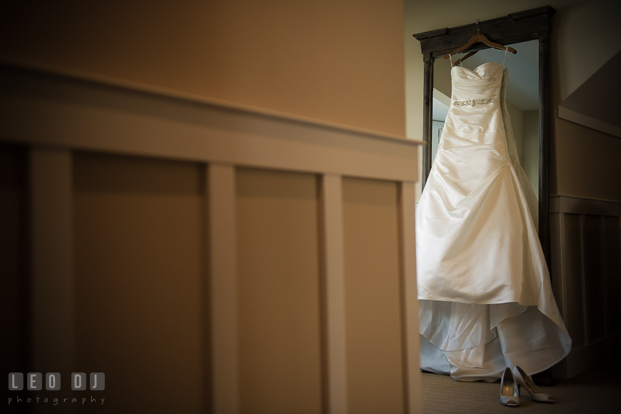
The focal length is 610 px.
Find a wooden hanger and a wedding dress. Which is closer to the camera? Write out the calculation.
Wooden hanger: pixel (479, 40), depth ≈ 361.1 cm
Wedding dress: pixel (483, 246), depth ≈ 324.8 cm
Comparison: 324.8 < 361.1
Closer: wedding dress
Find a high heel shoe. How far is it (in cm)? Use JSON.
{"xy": [531, 386], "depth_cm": 301.7}
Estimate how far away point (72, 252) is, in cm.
148.0
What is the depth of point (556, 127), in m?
3.544
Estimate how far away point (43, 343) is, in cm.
145.5
